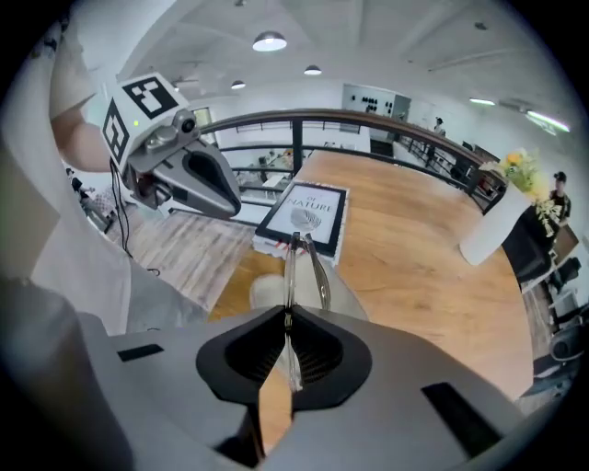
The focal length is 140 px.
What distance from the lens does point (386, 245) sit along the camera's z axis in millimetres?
289

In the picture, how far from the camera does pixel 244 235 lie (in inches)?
58.26

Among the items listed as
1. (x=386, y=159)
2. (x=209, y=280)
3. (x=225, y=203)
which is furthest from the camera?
(x=209, y=280)

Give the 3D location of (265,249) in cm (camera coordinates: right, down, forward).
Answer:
(-5.7, 2.8, 27.8)

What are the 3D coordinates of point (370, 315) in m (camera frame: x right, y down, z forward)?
(0.129, 0.135, 0.197)

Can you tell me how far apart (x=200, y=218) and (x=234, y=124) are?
1.344 metres

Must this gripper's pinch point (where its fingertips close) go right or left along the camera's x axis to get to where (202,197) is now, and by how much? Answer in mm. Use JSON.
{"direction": "left", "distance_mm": 91}

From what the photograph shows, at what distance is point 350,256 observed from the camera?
0.901ft

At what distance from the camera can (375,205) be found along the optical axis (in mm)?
383

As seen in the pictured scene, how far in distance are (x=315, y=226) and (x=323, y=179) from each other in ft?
0.961

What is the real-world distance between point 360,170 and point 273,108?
18.970ft

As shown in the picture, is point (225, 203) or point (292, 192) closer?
point (225, 203)

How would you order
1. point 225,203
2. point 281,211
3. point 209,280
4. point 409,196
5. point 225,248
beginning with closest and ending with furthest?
point 225,203
point 281,211
point 409,196
point 209,280
point 225,248

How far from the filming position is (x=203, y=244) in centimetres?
140.6

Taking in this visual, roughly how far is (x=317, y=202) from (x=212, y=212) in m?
0.234

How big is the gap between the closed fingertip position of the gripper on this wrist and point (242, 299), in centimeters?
16.0

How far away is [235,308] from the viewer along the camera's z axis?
0.217 meters

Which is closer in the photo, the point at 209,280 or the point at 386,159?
the point at 386,159

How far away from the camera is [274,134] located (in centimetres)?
439.3

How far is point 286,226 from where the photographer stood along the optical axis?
27.4cm

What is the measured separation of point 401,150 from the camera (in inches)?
154.78

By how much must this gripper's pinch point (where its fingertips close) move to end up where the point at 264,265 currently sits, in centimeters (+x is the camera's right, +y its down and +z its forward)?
(-5.1, 0.6, 16.4)

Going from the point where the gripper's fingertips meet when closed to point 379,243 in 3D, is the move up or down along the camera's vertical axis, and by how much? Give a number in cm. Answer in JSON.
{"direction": "up", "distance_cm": 3.6}

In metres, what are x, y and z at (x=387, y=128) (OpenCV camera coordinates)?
(0.521, -0.596, 0.566)

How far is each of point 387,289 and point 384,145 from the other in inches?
269.31

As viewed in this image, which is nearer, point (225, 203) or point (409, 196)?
point (225, 203)

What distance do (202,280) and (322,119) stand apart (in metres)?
1.573
